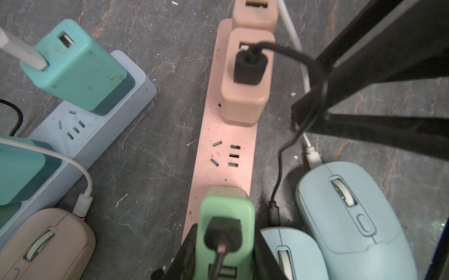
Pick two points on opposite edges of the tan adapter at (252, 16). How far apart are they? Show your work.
Actual span ~ 2.5 cm
Edge pixels: (232, 16), (278, 16)
Apparent span = 278 - 232 = 46 px
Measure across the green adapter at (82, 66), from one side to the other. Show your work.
Actual span ~ 3.9 cm
Edge pixels: (55, 95), (102, 47)
Apparent span = sqrt((102 - 55)**2 + (95 - 47)**2) = 67 px
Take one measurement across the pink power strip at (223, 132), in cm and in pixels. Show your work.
Actual span ~ 4.2 cm
Edge pixels: (201, 128), (256, 138)
Apparent span = sqrt((256 - 201)**2 + (138 - 128)**2) = 56 px
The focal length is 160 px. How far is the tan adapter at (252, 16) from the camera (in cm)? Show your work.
Distance = focal length * actual span / apparent span = 160 * 2.5 / 46 = 8.7 cm
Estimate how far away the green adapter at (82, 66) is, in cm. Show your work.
Distance = focal length * actual span / apparent span = 160 * 3.9 / 67 = 9.3 cm
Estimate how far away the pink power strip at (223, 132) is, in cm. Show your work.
Distance = focal length * actual span / apparent span = 160 * 4.2 / 56 = 12.0 cm
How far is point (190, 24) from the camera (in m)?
0.175
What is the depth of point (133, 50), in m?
0.174
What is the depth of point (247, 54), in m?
0.072
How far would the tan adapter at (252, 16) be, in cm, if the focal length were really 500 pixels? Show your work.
Distance = focal length * actual span / apparent span = 500 * 2.5 / 46 = 27.2 cm
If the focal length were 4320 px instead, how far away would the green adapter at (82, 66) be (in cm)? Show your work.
Distance = focal length * actual span / apparent span = 4320 * 3.9 / 67 = 251.5 cm
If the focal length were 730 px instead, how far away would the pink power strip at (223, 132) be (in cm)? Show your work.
Distance = focal length * actual span / apparent span = 730 * 4.2 / 56 = 54.8 cm
